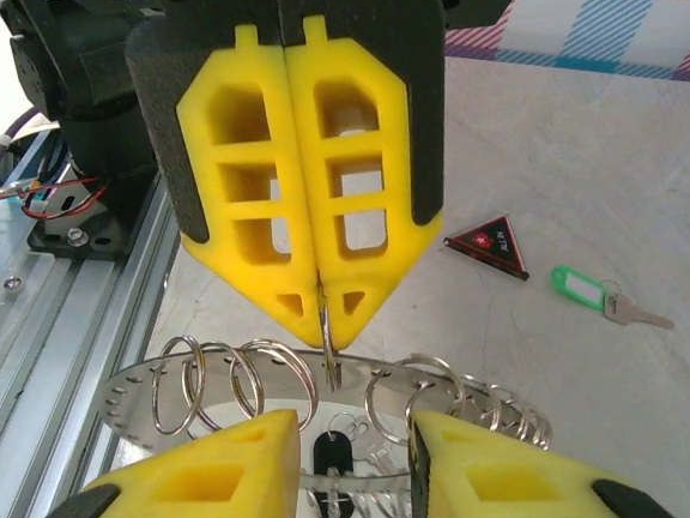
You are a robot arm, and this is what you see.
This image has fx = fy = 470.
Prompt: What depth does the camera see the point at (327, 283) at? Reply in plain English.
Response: The camera is 9.5 cm from the point at (327, 283).

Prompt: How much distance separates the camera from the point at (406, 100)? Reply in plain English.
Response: That's 8.0 cm.

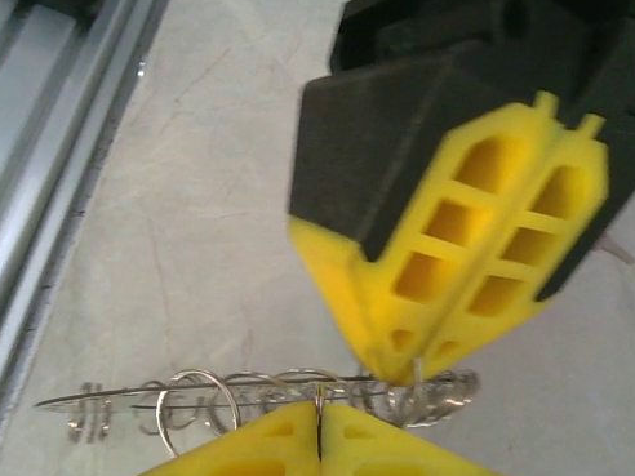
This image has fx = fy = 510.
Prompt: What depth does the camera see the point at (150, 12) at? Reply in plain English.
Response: The camera is 30.0 cm from the point at (150, 12).

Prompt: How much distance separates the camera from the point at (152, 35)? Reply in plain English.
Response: That's 29.4 cm.

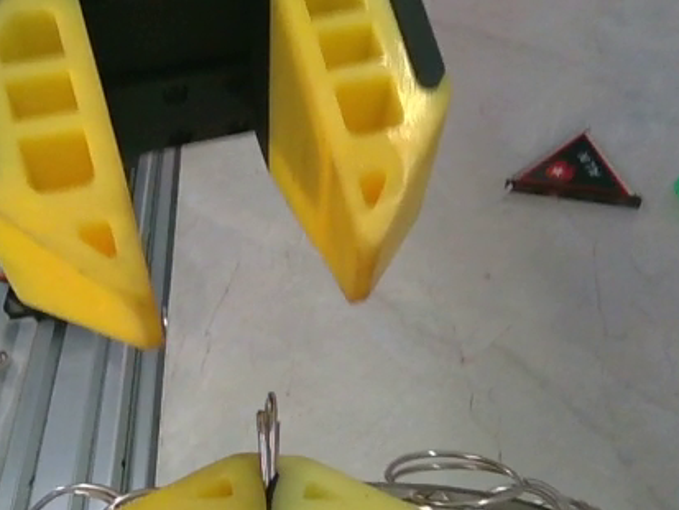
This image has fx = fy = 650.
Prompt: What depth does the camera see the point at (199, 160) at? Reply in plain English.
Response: The camera is 45.1 cm from the point at (199, 160).

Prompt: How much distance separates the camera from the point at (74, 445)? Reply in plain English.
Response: That's 30.7 cm.

